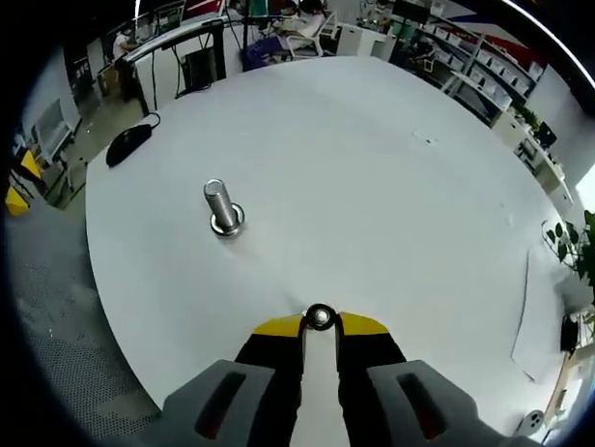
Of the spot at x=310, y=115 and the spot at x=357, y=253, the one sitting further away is the spot at x=310, y=115.
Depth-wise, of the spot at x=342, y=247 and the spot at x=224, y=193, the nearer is the spot at x=224, y=193.
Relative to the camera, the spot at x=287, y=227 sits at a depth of 21 cm.
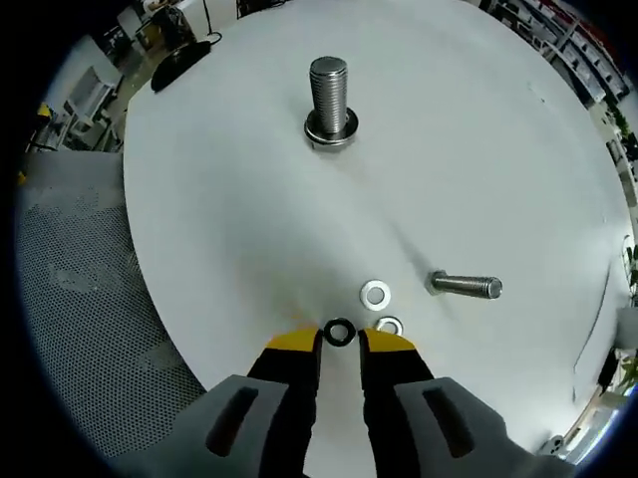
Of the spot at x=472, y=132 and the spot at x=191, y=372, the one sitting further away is the spot at x=472, y=132.
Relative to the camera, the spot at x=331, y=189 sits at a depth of 14 cm.
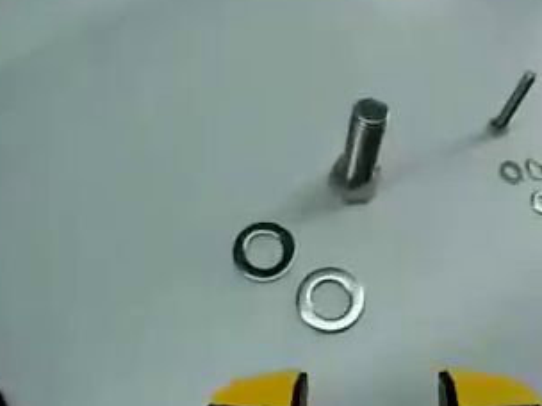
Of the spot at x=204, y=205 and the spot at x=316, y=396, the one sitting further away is the spot at x=204, y=205.
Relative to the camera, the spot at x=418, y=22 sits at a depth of 32 cm.
